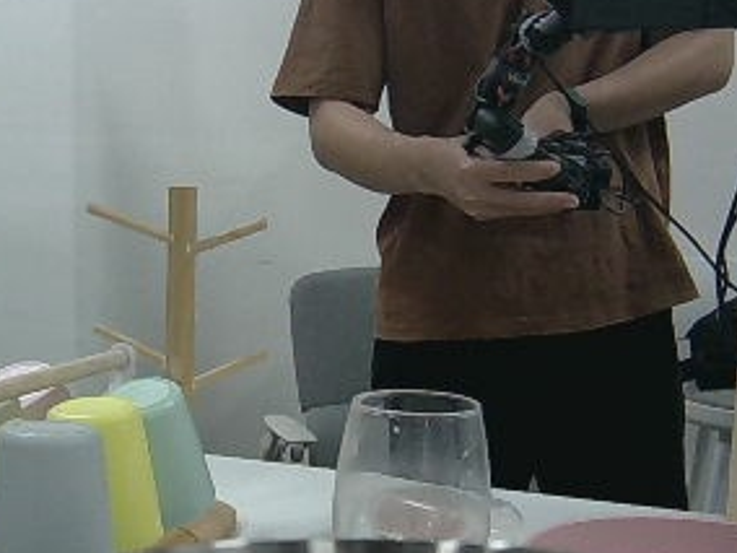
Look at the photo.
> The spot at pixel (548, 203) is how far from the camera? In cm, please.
129.4 cm
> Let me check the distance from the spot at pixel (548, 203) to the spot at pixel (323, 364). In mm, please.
935 mm
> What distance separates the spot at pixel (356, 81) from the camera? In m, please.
1.463 m
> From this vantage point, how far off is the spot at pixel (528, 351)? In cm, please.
147.8 cm
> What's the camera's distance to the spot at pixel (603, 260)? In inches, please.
57.3 in
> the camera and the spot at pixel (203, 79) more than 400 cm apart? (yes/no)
no
